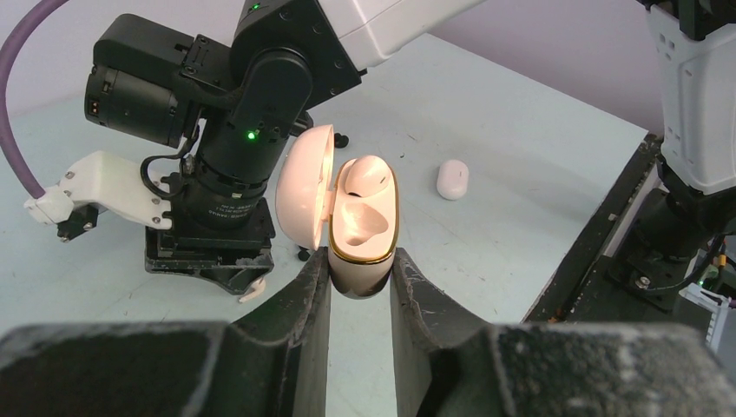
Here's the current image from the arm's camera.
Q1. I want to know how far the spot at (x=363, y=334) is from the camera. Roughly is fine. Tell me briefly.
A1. The distance between the lens and the spot at (x=363, y=334) is 0.37 metres.

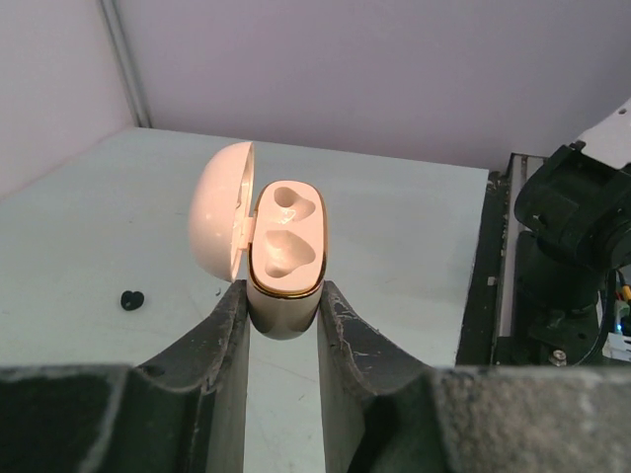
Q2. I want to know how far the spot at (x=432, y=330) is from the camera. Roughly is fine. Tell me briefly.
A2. The distance between the lens and the spot at (x=432, y=330) is 0.41 metres.

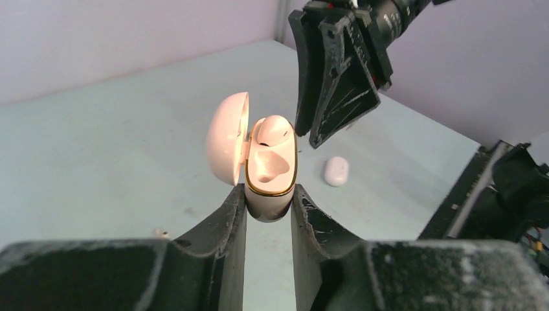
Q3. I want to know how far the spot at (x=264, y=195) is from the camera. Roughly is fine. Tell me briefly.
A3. The distance between the lens and the spot at (x=264, y=195) is 0.11 metres.

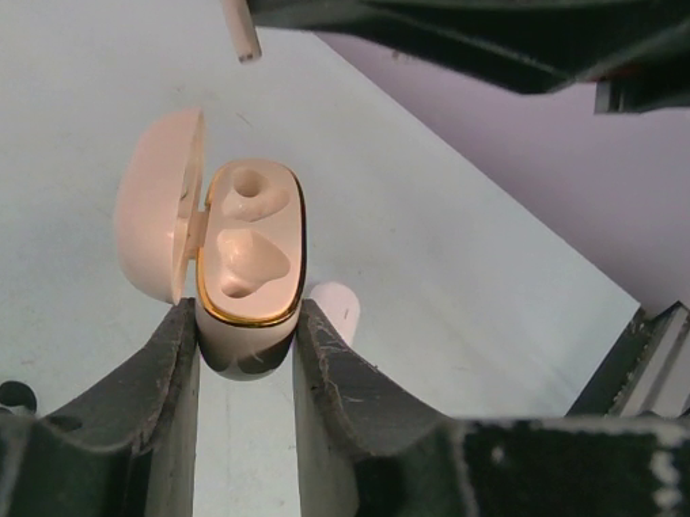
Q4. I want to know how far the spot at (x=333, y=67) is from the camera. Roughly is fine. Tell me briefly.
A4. The distance between the lens and the spot at (x=333, y=67) is 0.74 metres.

